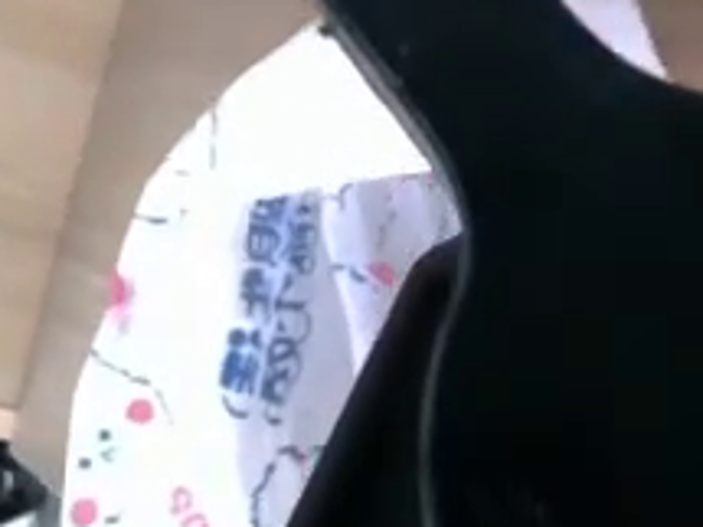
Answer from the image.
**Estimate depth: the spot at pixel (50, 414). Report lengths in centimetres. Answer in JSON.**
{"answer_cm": 72.4}

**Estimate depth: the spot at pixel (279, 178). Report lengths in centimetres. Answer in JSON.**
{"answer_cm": 41.3}

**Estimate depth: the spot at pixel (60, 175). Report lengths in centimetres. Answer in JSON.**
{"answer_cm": 74.0}

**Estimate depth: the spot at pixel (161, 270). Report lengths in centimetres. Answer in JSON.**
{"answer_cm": 47.1}

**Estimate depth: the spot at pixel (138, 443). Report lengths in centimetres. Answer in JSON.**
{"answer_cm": 43.3}

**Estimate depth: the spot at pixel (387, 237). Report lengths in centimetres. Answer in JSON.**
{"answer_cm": 44.1}

